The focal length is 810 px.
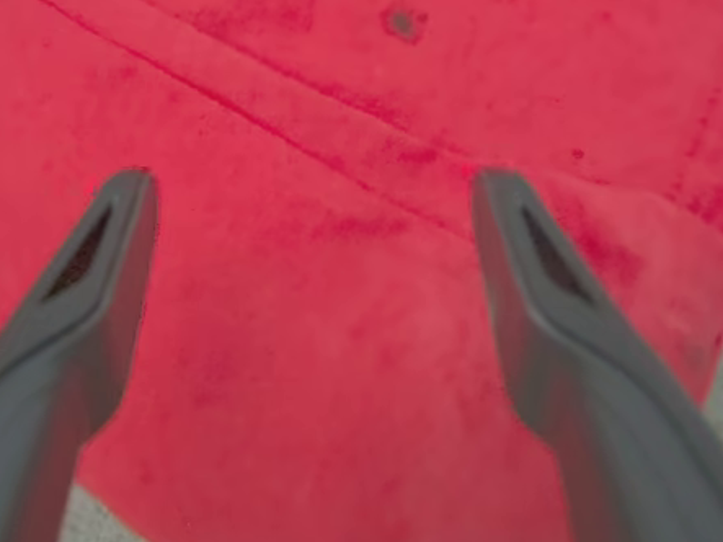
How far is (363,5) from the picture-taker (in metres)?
0.164

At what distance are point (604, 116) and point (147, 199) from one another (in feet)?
0.315

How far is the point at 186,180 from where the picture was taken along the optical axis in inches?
5.87

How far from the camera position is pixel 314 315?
140 millimetres

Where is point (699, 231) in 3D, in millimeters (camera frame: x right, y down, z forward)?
(59, -8, 146)

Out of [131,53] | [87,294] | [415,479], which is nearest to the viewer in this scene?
[87,294]

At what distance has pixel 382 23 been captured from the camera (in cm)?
16.3

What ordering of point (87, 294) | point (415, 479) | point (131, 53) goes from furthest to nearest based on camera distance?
point (131, 53) > point (415, 479) > point (87, 294)

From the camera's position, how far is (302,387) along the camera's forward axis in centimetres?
13.7

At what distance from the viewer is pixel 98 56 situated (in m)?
0.156

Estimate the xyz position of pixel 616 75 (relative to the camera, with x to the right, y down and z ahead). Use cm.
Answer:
(5.1, -3.9, 16.0)

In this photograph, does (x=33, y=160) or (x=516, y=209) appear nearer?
(x=516, y=209)

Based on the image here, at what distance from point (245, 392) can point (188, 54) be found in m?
0.069

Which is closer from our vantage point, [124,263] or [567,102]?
[124,263]

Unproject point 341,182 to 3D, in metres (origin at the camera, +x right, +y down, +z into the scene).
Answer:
(-0.004, -0.017, 0.149)

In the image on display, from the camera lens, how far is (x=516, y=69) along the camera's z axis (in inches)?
6.32

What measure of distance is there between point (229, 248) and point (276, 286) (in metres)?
0.011

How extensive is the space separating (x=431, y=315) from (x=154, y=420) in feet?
0.166

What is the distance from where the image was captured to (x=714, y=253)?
14.5 centimetres

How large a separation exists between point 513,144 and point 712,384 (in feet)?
0.179

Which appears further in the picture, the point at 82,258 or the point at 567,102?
the point at 567,102

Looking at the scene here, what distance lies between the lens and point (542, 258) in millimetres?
94

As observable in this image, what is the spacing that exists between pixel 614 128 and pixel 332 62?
0.057m
